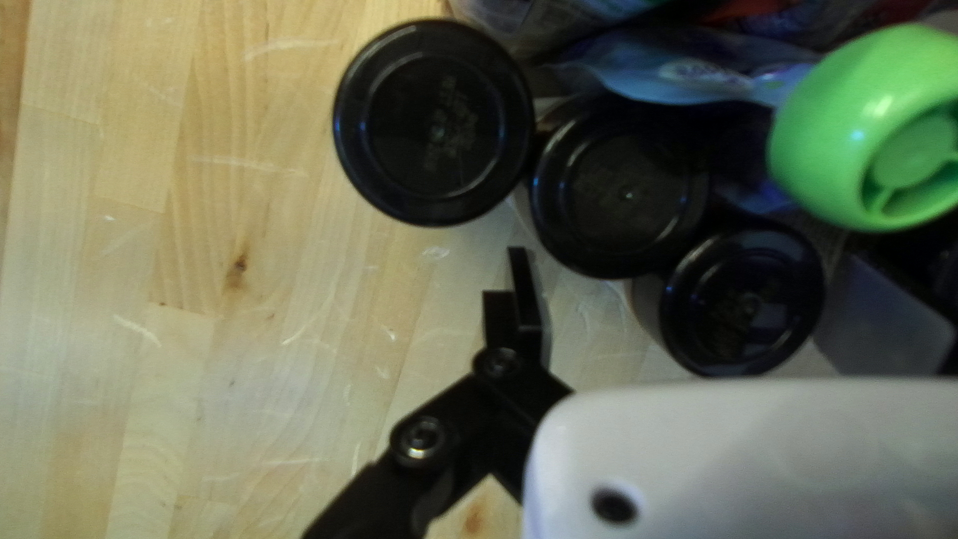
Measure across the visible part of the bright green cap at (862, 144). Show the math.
Physical span ≈ 3.2 cm
Opposite edges: (862, 36), (862, 231)
Apparent span = 231 − 36 = 195 px
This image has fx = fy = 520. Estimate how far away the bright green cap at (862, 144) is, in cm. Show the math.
Distance = focal length × physical span ÷ apparent span = 520 × 3.2 ÷ 195 = 8.5 cm
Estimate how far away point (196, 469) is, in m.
0.253
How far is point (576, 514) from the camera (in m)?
0.072
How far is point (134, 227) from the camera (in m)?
0.219
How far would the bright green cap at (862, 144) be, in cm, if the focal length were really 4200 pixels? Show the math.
Distance = focal length × physical span ÷ apparent span = 4200 × 3.2 ÷ 195 = 68.9 cm
